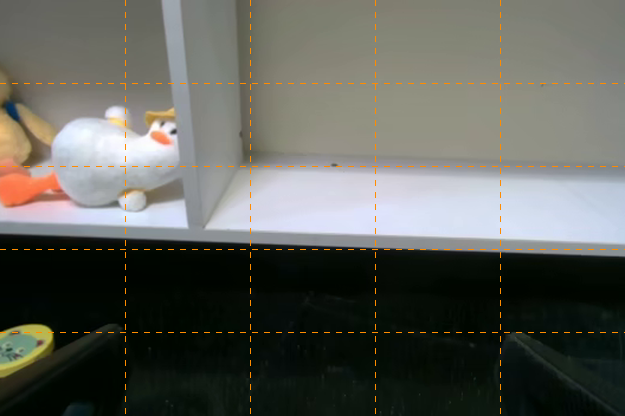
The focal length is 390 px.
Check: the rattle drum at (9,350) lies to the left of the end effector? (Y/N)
Y
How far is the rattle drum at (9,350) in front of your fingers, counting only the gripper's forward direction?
The rattle drum at (9,350): 13.1 cm.
